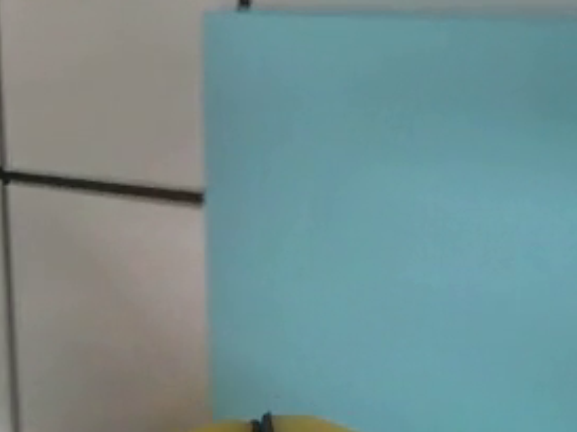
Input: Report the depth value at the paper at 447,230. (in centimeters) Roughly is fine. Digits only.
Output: 16
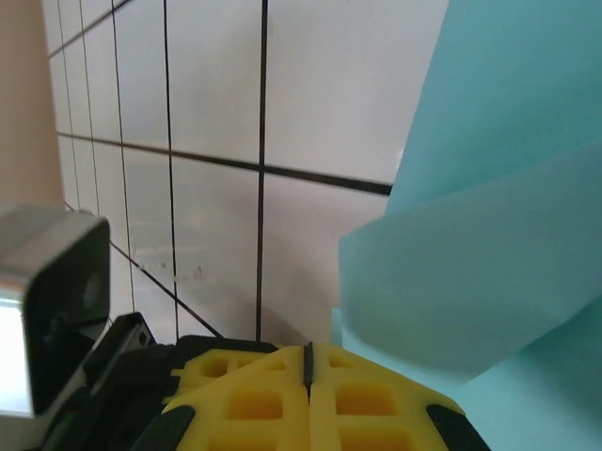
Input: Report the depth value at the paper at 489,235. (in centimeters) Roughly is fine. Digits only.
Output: 9
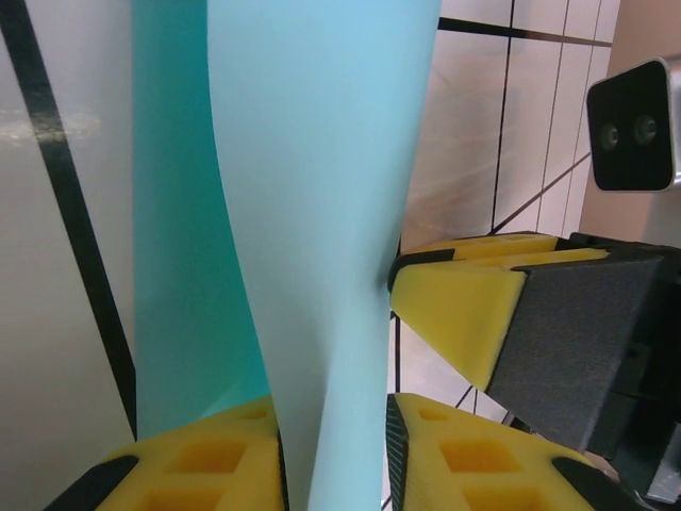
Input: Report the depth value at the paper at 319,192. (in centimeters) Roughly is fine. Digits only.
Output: 9
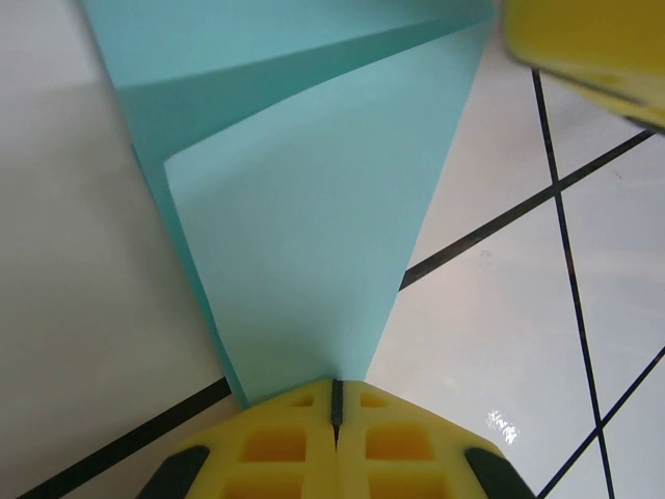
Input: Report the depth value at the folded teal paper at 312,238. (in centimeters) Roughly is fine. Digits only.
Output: 9
